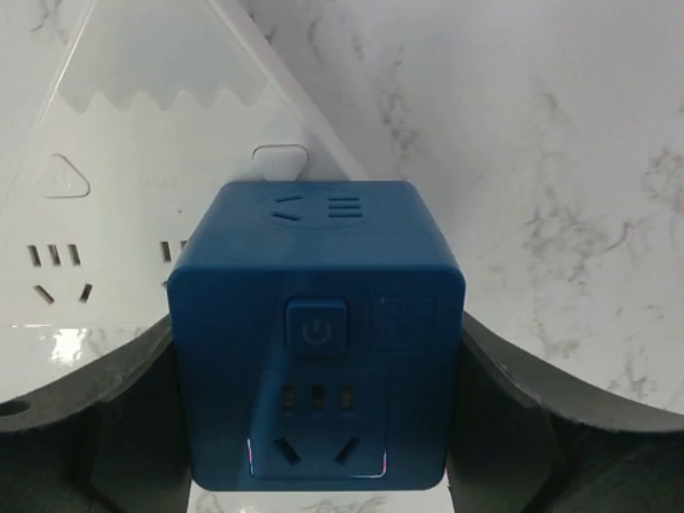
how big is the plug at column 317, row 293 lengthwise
I'd guess 8.3 centimetres.

